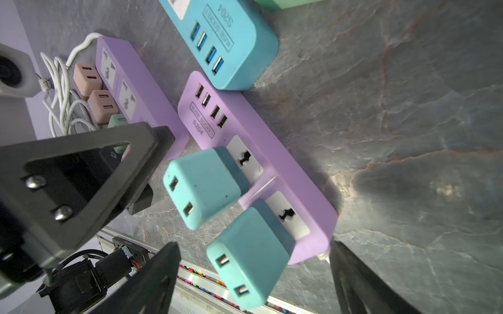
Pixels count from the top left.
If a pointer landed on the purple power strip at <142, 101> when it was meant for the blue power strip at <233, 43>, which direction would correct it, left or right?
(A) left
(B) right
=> B
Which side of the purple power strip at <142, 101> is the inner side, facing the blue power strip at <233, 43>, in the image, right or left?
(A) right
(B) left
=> A
